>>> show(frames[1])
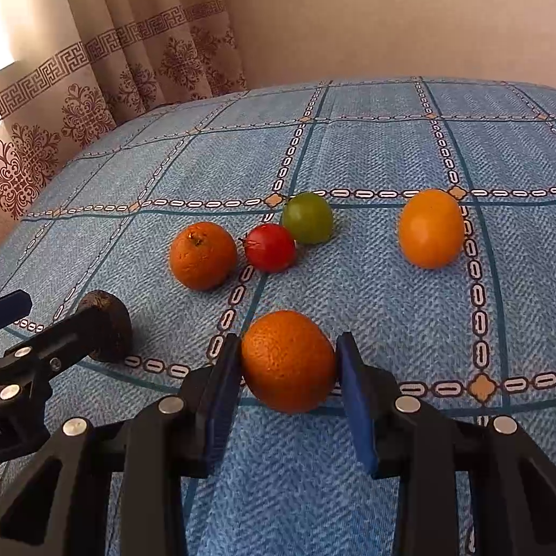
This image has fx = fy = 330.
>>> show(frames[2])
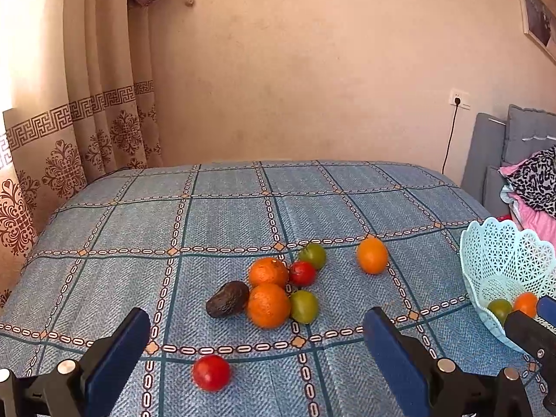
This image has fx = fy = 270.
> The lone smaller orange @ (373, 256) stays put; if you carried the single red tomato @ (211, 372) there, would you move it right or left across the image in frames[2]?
Right.
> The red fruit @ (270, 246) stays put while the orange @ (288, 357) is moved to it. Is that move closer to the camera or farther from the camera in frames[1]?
Farther.
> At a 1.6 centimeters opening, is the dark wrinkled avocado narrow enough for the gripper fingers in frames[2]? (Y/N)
N.
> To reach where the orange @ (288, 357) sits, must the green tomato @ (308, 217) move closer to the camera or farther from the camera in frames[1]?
Closer.
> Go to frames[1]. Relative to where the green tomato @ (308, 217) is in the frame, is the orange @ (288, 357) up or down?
Down.
